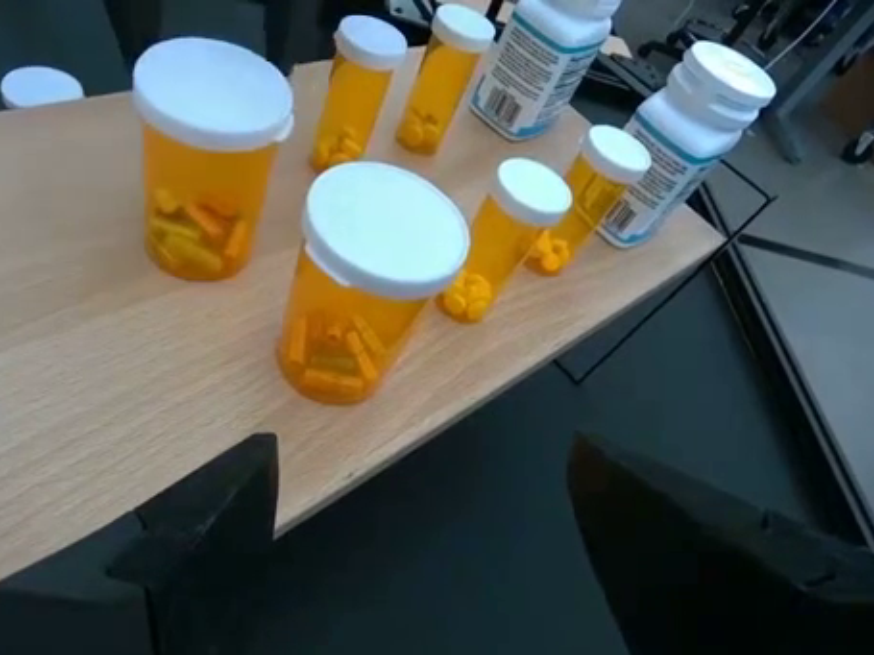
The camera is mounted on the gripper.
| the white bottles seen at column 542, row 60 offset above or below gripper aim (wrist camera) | Up by 8.1 cm. |
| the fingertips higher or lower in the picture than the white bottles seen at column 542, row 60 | Lower. |
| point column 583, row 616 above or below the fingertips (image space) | Below. |
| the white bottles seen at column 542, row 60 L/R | Right. |
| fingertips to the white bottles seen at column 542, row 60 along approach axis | 22.8 cm. |
